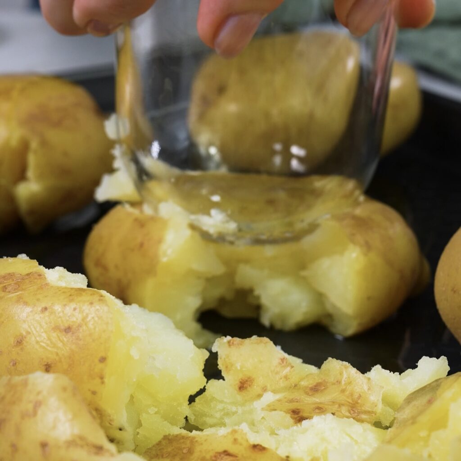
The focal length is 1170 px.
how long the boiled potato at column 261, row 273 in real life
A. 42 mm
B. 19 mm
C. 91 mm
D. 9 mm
C
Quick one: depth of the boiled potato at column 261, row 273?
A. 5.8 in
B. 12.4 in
B
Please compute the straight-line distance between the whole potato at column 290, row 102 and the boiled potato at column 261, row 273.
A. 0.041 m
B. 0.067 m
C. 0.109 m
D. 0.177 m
B
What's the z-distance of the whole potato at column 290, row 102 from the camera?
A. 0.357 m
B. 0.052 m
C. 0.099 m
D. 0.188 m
A
